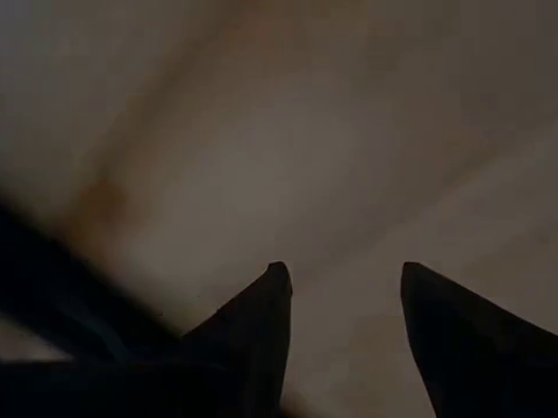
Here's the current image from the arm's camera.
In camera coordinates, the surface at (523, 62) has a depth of 151 millimeters.
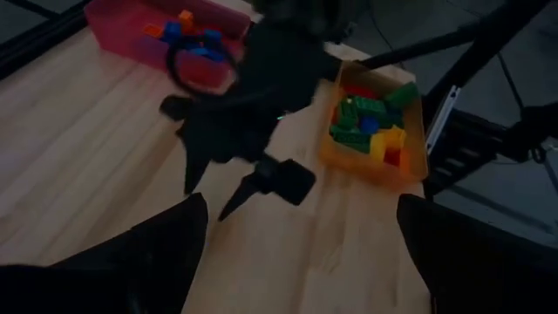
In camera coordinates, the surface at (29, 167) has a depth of 363 millimeters.
